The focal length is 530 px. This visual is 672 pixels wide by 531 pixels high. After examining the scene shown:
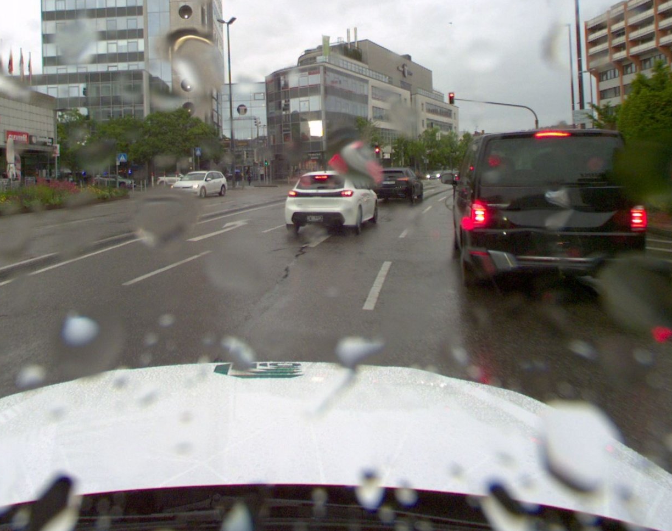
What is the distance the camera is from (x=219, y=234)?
12.1 meters

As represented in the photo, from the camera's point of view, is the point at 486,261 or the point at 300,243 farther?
the point at 300,243

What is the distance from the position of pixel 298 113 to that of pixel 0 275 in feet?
232

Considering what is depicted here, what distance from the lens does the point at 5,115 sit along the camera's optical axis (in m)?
32.8

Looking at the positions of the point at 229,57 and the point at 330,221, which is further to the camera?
the point at 229,57

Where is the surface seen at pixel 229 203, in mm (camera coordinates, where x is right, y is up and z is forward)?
(-4626, 2536, 22108)

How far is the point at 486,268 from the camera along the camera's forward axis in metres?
6.40

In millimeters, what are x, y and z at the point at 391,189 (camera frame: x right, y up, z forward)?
(2071, 3071, 21841)

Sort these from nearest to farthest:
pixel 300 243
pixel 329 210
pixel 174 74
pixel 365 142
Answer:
pixel 300 243 < pixel 329 210 < pixel 174 74 < pixel 365 142

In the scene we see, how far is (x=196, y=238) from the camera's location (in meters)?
11.4

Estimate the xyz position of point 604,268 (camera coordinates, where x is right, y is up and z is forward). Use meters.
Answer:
(2.80, 0.04, 6.41)

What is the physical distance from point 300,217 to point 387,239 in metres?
1.85

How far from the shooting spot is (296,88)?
2912 inches

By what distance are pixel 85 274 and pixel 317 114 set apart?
69224 mm

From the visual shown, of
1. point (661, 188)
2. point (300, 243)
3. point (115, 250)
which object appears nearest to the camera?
point (115, 250)

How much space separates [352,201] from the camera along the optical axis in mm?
11797

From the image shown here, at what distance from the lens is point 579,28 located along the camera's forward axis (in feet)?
81.2

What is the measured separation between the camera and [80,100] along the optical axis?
6998 centimetres

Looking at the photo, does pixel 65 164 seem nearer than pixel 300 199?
No

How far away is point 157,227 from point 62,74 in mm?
70077

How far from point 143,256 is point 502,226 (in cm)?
582

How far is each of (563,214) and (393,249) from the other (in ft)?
13.3

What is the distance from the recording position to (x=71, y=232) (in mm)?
12507
